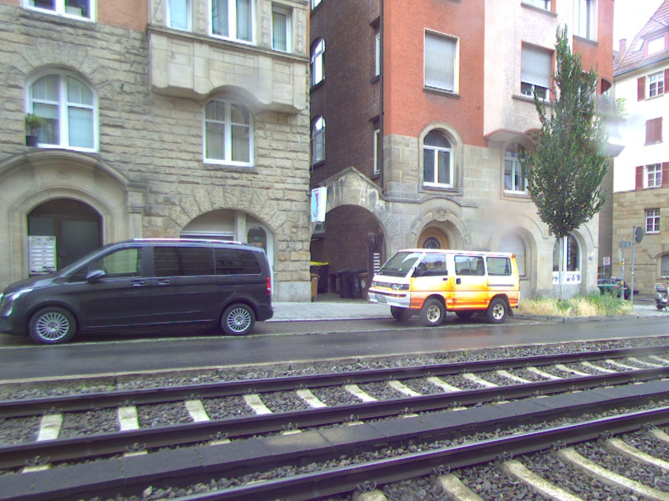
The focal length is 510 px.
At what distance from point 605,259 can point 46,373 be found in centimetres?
3742

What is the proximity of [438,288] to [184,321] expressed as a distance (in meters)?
6.16

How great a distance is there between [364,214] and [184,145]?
23.0ft

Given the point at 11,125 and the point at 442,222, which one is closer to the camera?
the point at 11,125

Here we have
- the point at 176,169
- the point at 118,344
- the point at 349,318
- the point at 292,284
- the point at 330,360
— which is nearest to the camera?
the point at 330,360

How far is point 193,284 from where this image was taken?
10.6 m

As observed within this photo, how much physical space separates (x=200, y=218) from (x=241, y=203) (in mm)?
1245

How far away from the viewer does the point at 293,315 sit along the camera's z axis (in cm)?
1356

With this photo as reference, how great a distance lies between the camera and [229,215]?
1613 centimetres

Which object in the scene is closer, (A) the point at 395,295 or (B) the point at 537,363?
(B) the point at 537,363

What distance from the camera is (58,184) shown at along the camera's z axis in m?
14.1

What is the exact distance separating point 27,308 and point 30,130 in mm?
6330

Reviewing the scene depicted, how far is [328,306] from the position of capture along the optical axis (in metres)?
15.4

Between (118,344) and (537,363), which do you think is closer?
(537,363)

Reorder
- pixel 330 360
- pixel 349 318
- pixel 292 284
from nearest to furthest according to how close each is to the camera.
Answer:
pixel 330 360 < pixel 349 318 < pixel 292 284

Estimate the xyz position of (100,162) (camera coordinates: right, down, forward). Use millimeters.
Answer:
(-5833, -2128, 14051)

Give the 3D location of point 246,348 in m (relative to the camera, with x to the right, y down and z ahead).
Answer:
(-1.47, 1.61, 8.97)

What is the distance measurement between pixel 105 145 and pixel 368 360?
400 inches

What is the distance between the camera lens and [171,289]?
10.4 m

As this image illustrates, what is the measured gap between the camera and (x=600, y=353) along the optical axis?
8.83m

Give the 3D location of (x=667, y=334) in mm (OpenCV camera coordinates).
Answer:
(7641, 1839, 10848)

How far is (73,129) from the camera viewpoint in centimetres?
1464

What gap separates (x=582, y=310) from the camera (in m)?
15.4
